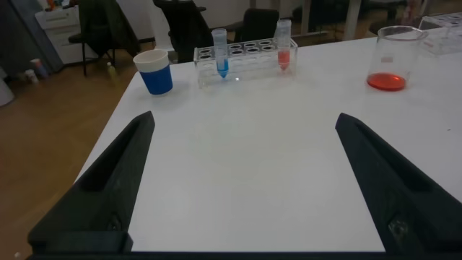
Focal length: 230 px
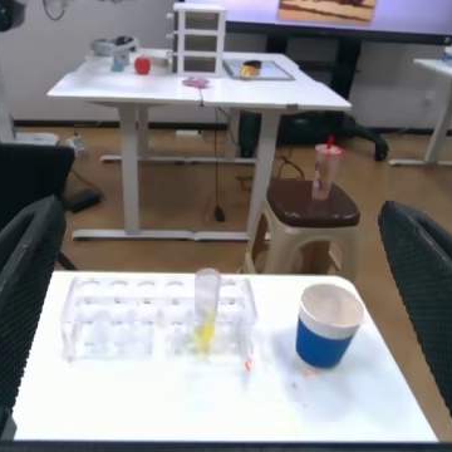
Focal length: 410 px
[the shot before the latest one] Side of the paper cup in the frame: left.
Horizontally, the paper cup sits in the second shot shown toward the right.
